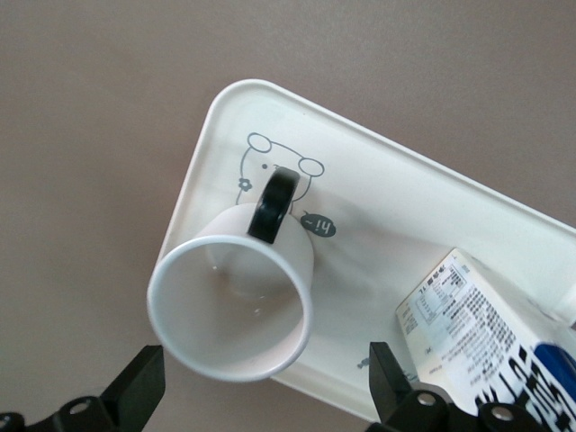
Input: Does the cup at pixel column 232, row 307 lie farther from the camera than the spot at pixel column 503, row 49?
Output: yep
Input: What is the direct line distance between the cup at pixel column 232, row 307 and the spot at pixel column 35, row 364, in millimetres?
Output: 225mm
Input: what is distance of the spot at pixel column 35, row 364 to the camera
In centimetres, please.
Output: 33.9cm
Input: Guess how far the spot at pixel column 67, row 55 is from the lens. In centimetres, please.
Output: 24.7cm
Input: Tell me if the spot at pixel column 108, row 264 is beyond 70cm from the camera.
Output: nope
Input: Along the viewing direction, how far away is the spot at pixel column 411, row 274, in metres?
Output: 0.270m
